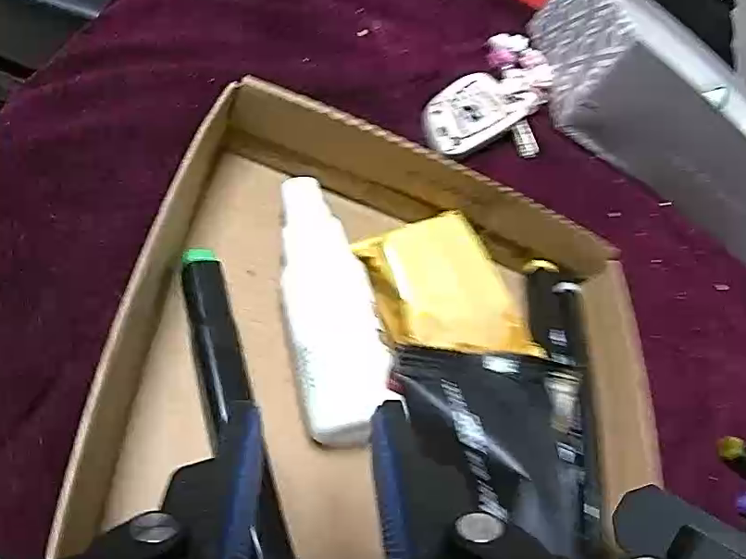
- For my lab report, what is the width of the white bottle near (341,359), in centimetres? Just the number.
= 2.9
